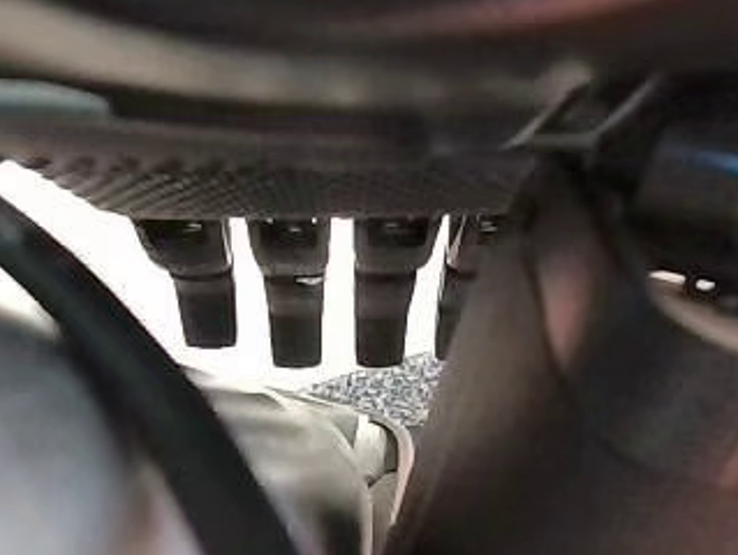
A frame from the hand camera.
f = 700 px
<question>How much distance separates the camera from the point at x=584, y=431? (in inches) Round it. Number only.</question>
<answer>2</answer>
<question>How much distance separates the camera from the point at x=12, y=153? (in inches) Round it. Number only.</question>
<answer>3</answer>
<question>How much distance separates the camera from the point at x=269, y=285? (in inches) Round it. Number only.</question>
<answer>6</answer>
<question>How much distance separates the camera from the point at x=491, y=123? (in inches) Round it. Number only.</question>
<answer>3</answer>
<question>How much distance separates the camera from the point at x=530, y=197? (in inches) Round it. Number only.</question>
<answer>3</answer>
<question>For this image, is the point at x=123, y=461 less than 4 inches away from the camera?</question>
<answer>yes</answer>
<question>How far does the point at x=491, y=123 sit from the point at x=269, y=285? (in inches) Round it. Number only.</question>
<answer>4</answer>
